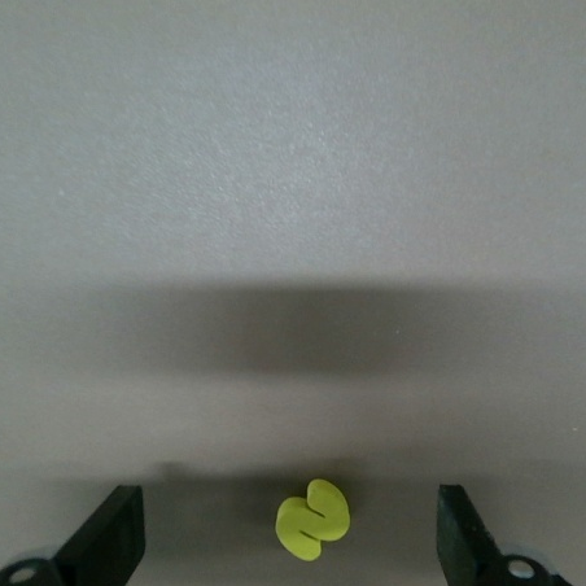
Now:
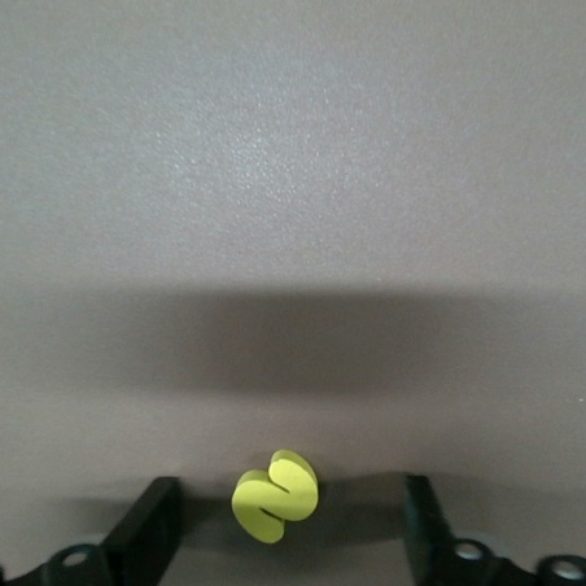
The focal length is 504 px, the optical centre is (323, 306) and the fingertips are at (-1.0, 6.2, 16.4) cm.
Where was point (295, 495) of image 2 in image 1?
[330, 519]
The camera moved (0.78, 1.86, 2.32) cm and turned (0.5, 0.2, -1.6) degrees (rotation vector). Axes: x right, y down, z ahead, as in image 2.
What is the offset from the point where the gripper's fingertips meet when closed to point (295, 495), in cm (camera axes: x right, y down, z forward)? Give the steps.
In image 1: (330, 519)
Lens distortion: small
Corrected for the turn = (330, 519) rotated by (-0.5, -0.2, 1.6) degrees = (322, 524)
Parallax in y = 524 - 495 = 29 px
Pixels from centre = 524 - 306 = 218 px
Depth = (focal length * move down - pixels from centre * move ahead) / parallax = (504 * 1.86 - 218 * 2.32) / 29 = (937.44 - 505.76) / 29 = 431.68 / 29 = 14.9 cm
Right of the camera = (x - centre x) * depth / focal length = (295 - 323) * 14.9 / 504 = -0.8 cm
Down from the camera = (y - centre y) * depth / focal length = (495 - 306) * 14.9 / 504 = 5.6 cm
From the fingertips = (right, down, depth) - fingertips = (-0.8, 5.6, 14.9) - (-1.0, 6.2, 16.4) = (0.2, -0.6, -1.5) cm
If I closed now, would that point be between the fingertips? yes
